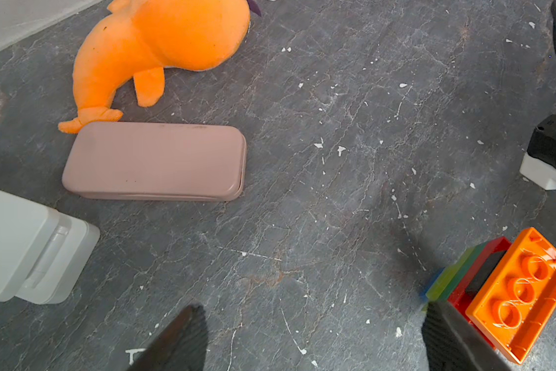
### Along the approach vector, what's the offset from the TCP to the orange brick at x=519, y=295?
About 6.7 cm.

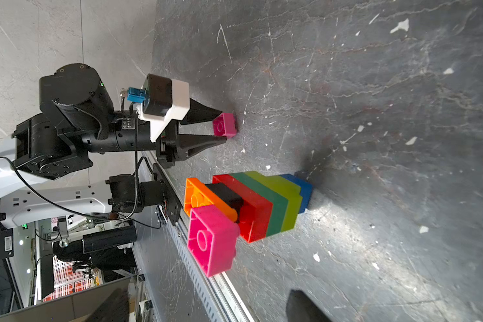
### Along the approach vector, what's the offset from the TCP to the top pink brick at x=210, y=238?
About 5.5 cm.

